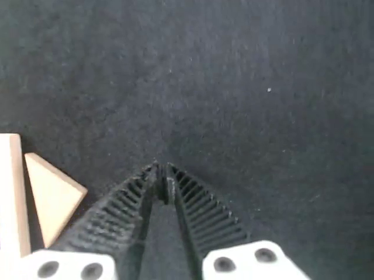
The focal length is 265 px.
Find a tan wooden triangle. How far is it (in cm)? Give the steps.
Location: (50, 195)
Opposite edges: (34, 200), (86, 189)
Apparent span = √((86 - 34)² + (200 - 189)²) = 53 px
Actual span ≈ 2.6 cm
Distance from the camera = focal length · actual span / apparent span = 265 · 2.6 / 53 = 13.0 cm
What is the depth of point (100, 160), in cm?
14.0
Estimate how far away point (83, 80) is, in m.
0.14
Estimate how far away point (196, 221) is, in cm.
9.3
